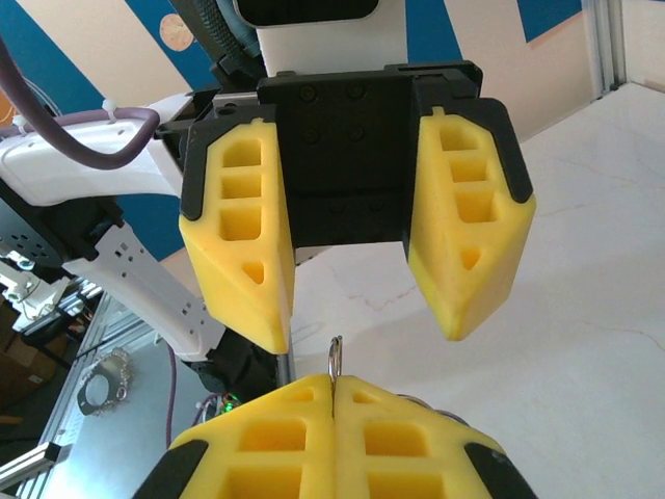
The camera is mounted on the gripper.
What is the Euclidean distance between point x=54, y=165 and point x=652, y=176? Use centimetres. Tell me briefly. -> 68.6 cm
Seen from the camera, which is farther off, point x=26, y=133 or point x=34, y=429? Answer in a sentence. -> Point x=34, y=429 is more distant.
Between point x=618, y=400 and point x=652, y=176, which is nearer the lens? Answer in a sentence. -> Point x=618, y=400 is closer to the camera.
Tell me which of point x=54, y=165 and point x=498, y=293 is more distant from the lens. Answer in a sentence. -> Point x=54, y=165 is more distant.
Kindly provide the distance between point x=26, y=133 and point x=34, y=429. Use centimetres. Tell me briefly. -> Looks like 277.5 cm.
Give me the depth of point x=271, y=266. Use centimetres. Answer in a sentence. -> It's 9.5 cm away.
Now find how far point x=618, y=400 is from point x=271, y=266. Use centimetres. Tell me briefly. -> Approximately 43.9 cm.
